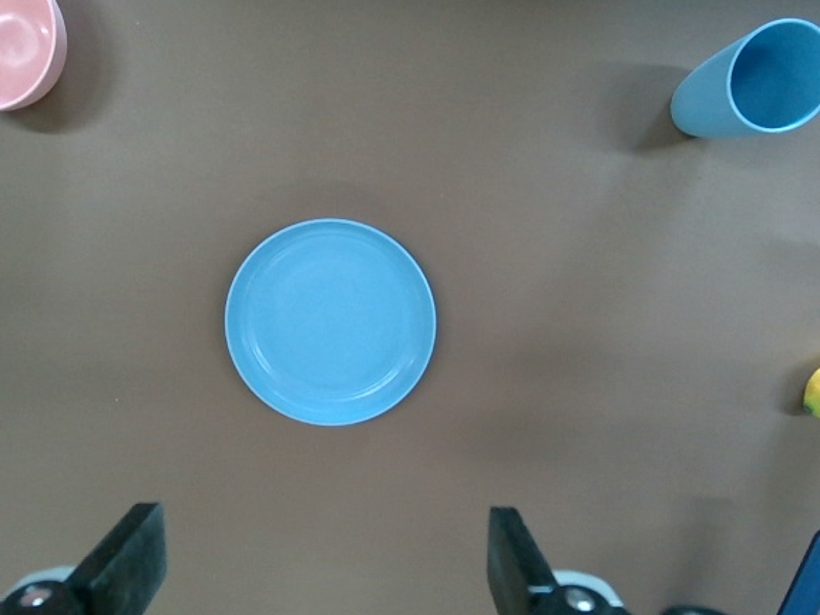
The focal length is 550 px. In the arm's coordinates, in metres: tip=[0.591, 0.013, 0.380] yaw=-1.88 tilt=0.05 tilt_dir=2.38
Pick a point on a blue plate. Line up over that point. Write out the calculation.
Blue plate: pixel (330, 318)
Going straight down, the gripper lands at: (360, 320)
Offset right in the image ~ -0.028 m
Offset up in the image ~ 0.003 m
Image right, in the arm's axes = (cos(yaw), sin(yaw)) = (cos(-1.88), sin(-1.88)) = (-0.304, -0.953)
Image up, in the arm's axes = (-sin(yaw), cos(yaw)) = (0.953, -0.304)
Move = offset right * image right + offset up * image up = -0.028 * (-0.304, -0.953) + 0.003 * (0.953, -0.304) = (0.011, 0.026) m
Target = tip + move = (0.591, 0.013) + (0.011, 0.026) = (0.602, 0.039) m
Length of the move = sqrt(0.011**2 + 0.026**2) = 0.028 m
Lined up before the move (within 0.02 m)? 0.028 >= 0.02, so no
